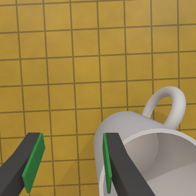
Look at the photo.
From the camera, how far is the mug @ (159, 151)?
A: 199 millimeters
B: 108 millimeters
A

For this image, determine the depth of the spot at (24, 187).
A: 135 millimeters
B: 62 millimeters
C: 198 millimeters
D: 92 millimeters
C

how far is the spot at (6, 38) from the mug @ (159, 151) in real life
A: 458 millimeters
B: 127 millimeters
C: 241 millimeters
D: 67 millimeters
C

Determine whether the spot at (172, 14) is positioned at a distance of less than 110 millimeters from the camera.
A: Yes
B: No
B

